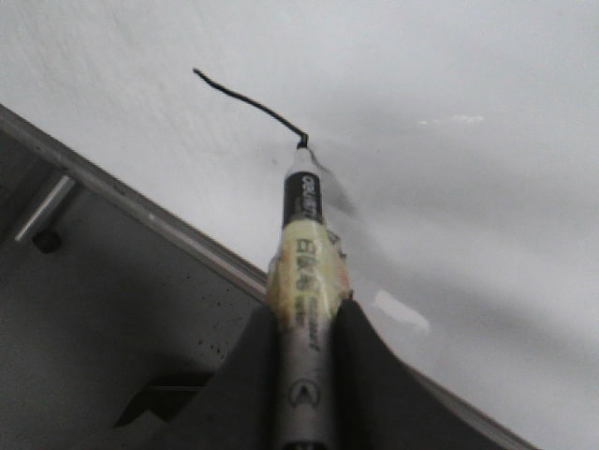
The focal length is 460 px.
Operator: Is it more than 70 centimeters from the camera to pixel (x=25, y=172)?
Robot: yes
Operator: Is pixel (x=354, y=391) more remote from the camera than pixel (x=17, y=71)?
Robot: no
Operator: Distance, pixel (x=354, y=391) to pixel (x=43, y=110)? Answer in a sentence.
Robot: My estimate is 28.3 centimeters.
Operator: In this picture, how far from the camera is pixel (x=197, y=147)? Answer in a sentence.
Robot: The depth is 22.8 centimeters.
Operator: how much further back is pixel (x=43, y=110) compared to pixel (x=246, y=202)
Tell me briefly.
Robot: About 5.7 centimeters further away.
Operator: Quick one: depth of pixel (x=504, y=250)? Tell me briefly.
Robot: 16.7 centimeters from the camera.
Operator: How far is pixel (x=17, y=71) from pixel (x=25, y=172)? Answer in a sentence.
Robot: It's about 108.9 centimeters.
